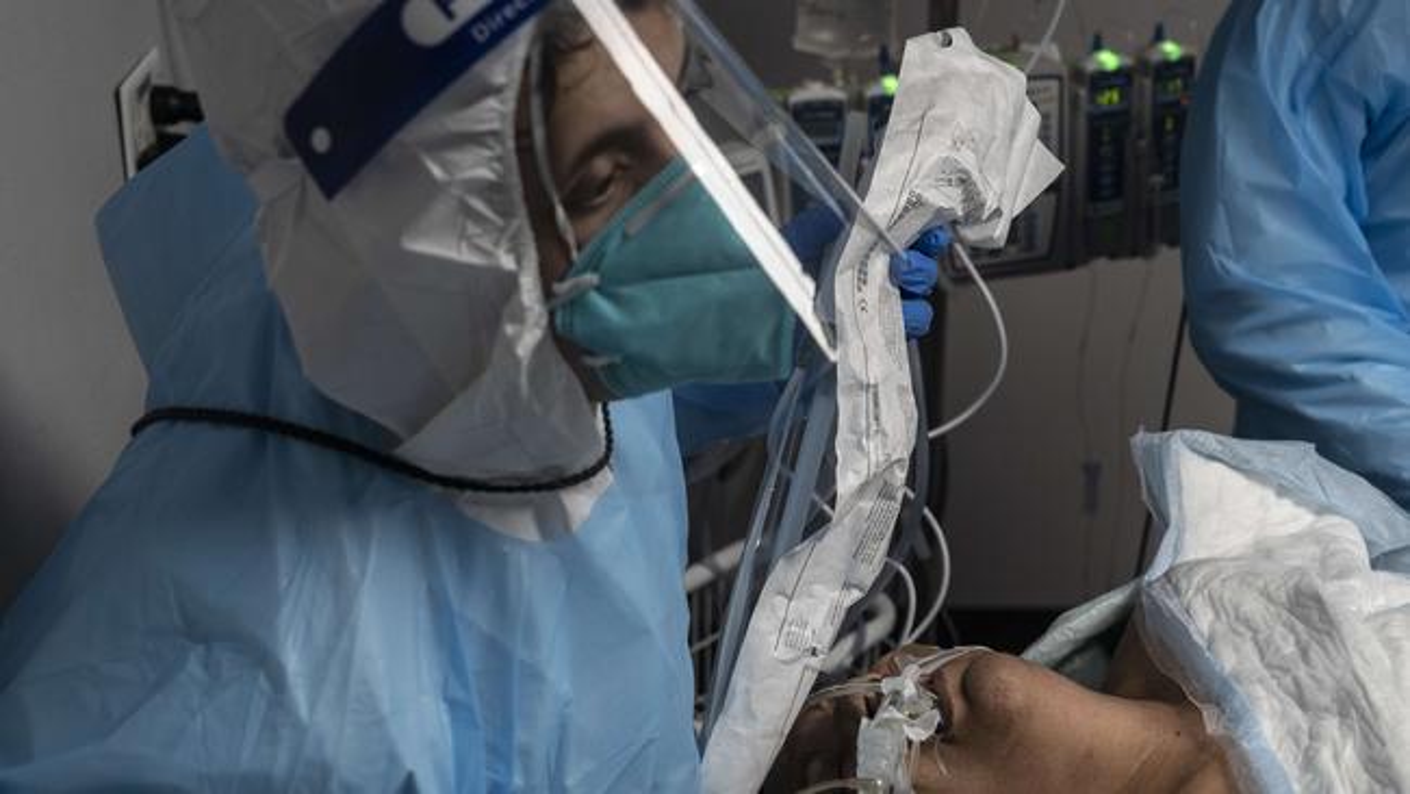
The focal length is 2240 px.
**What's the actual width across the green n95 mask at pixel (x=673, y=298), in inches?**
5.3 in

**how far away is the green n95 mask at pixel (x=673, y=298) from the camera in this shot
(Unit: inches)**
50.7 in

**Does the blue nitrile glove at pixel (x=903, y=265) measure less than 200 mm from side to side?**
yes

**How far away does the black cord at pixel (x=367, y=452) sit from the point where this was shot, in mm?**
1366 mm

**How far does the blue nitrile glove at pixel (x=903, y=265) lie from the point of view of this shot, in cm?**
144.6 cm

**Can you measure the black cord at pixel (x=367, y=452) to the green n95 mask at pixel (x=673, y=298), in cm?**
22.3 cm

